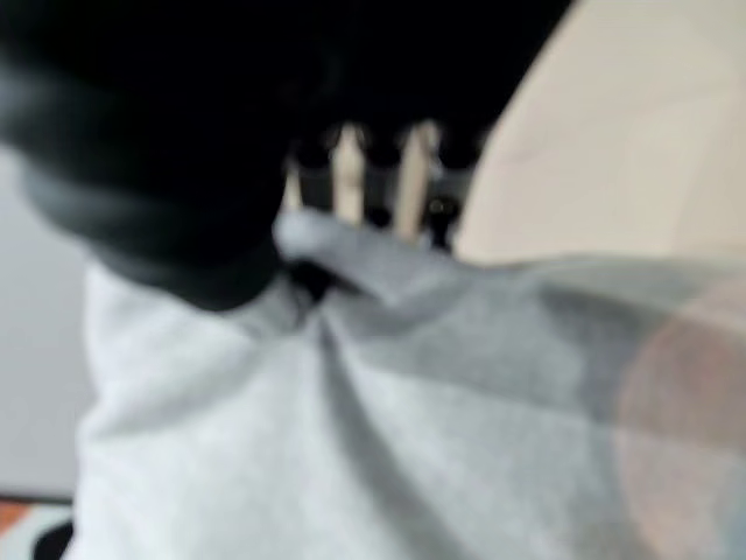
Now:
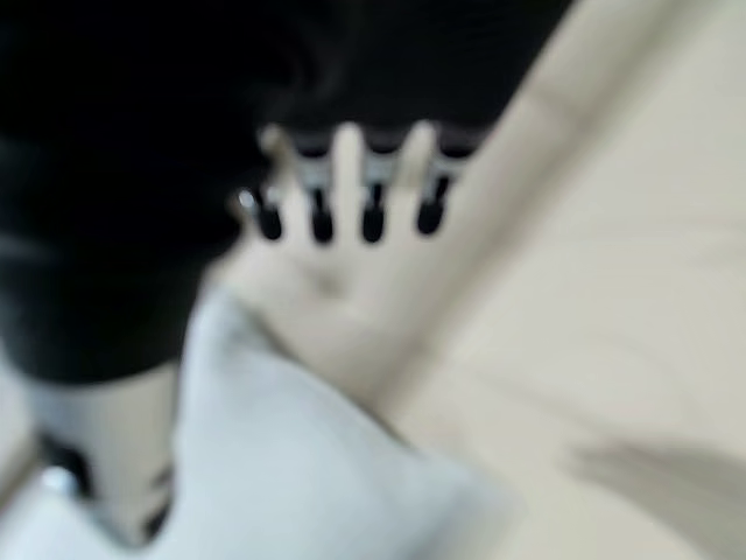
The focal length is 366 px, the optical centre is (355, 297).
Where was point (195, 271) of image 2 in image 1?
on the gripper
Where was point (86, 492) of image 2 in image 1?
moved
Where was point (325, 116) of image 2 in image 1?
on the gripper
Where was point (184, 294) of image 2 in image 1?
on the gripper
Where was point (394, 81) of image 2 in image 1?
on the gripper
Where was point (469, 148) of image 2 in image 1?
on the gripper
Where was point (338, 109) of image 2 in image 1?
on the gripper
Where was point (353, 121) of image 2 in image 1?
on the gripper
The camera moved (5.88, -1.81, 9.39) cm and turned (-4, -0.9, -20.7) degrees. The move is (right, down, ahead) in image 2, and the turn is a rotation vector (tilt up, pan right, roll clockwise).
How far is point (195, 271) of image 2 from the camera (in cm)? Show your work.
In image 1: it moves with the camera, so can't triangulate
Estimated depth: about 6.2 cm
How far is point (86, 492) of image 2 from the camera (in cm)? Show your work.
In image 1: it moved, so can't triangulate
Estimated depth: about 8.5 cm
